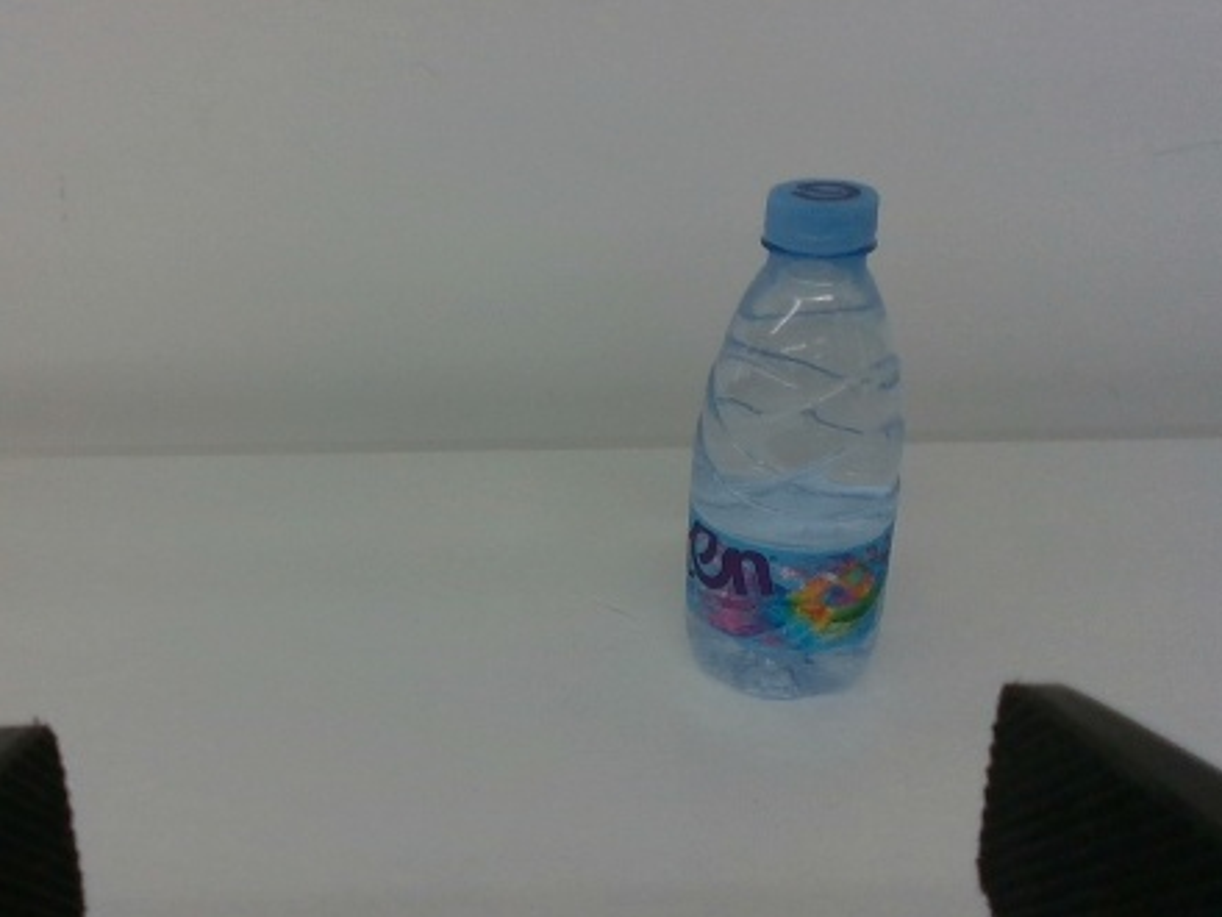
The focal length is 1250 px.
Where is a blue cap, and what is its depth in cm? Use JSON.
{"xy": [823, 212], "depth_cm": 35.6}
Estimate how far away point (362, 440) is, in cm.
66.6
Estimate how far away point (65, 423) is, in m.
0.657
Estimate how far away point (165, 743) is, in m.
0.417
